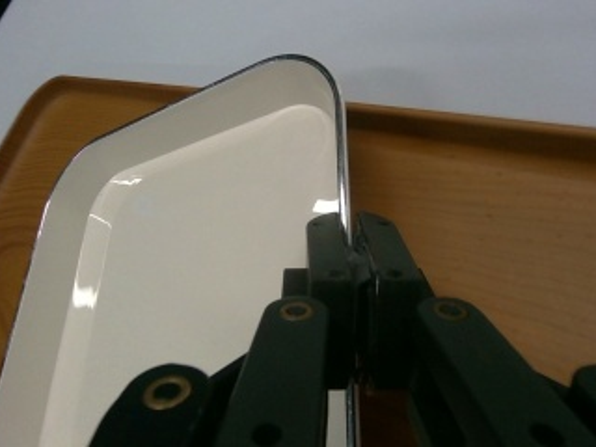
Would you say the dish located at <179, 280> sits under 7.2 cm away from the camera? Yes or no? No.
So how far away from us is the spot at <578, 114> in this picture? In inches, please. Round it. Somewhere near 5 in.
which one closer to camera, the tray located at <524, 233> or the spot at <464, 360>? It looks like the spot at <464, 360> is nearer.
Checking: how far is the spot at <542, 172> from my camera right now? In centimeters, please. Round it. Around 11 cm.
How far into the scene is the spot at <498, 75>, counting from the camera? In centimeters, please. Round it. Maybe 13 cm.
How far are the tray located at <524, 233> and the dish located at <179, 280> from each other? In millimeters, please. Around 125 mm.
